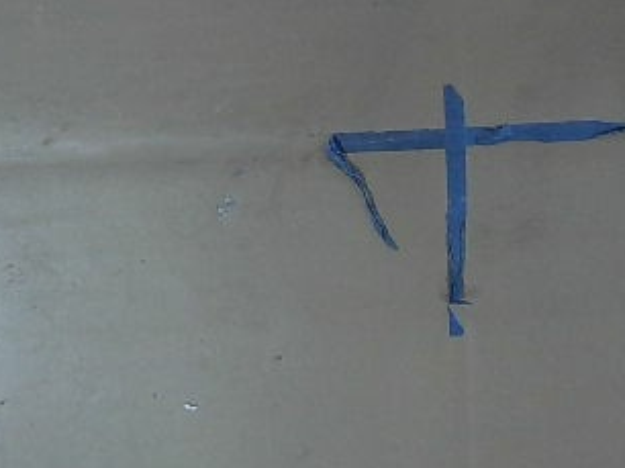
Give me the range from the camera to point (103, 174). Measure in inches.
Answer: Approximately 19.0 inches.
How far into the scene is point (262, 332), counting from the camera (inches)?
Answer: I'd say 19.4 inches.
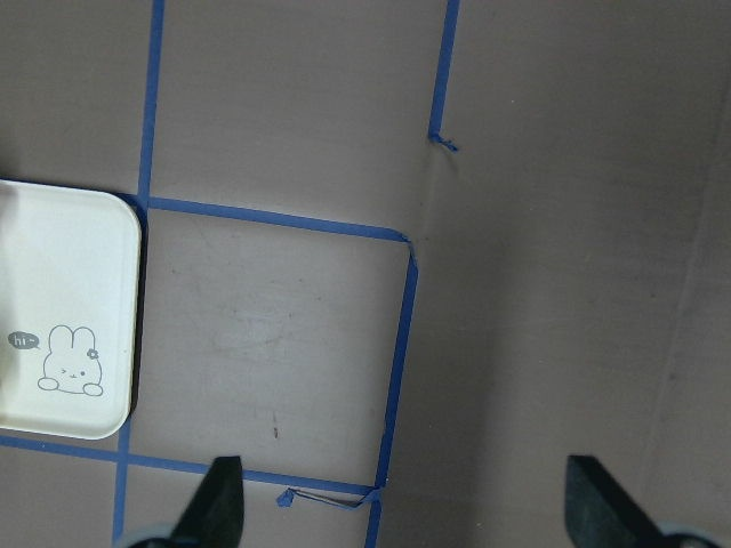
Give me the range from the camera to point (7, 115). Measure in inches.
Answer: Approximately 17.7 inches.
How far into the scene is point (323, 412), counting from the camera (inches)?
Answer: I'd say 19.0 inches.
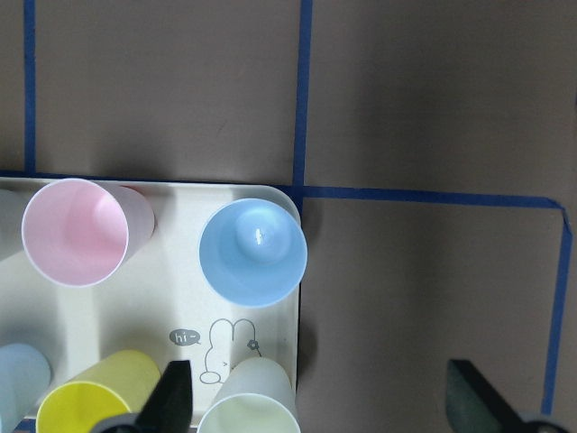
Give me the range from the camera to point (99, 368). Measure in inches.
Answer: Approximately 13.0 inches.
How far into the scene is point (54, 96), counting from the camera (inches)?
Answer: I'd say 14.3 inches.
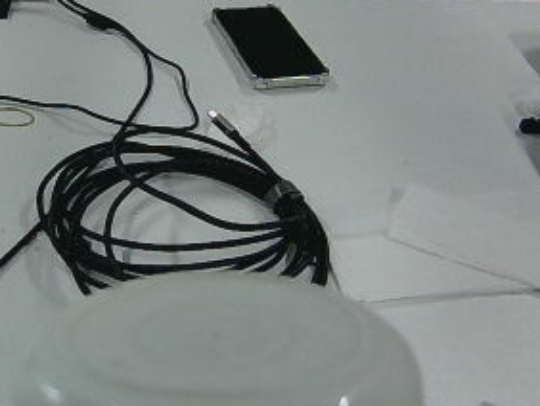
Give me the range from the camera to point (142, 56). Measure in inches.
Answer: Approximately 35.5 inches.
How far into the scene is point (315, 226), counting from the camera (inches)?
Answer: I'd say 27.4 inches.
